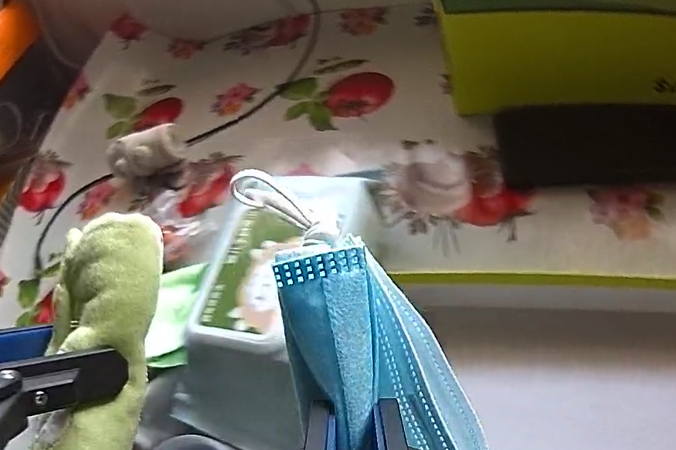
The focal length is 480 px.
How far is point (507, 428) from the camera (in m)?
0.237
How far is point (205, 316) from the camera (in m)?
0.249
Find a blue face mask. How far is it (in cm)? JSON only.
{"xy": [359, 343], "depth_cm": 12.1}
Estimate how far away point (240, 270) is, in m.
0.258
